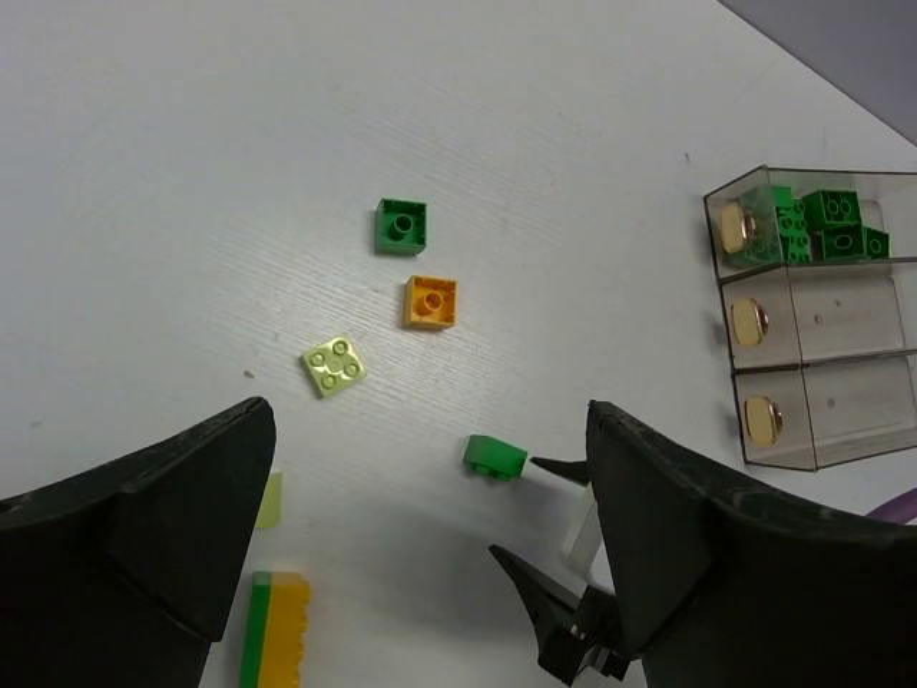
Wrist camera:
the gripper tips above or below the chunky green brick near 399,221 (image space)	Below.
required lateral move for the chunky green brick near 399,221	Left.
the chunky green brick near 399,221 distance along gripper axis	232 mm.
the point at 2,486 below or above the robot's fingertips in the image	Below.
